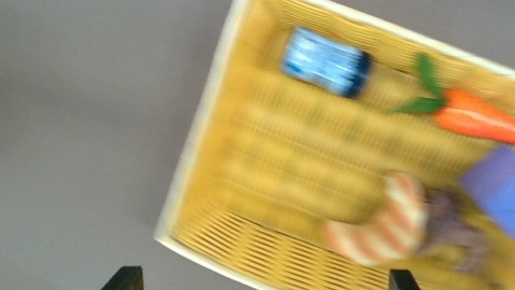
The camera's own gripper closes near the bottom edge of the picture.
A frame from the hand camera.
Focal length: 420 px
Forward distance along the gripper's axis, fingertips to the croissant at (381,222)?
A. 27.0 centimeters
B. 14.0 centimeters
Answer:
A
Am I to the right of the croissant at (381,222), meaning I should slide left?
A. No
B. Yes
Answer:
A
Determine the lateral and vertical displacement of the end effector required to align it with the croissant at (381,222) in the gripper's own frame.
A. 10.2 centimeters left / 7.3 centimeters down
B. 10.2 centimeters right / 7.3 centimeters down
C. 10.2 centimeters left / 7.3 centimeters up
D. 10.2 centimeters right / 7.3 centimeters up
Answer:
B
